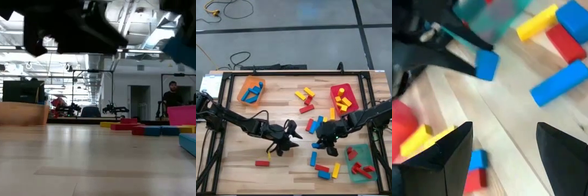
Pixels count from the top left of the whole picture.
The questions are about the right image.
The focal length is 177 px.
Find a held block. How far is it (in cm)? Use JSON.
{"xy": [488, 64], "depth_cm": 15.7}
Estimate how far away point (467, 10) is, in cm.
41.4
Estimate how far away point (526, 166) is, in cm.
21.7
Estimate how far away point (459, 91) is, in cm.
35.9
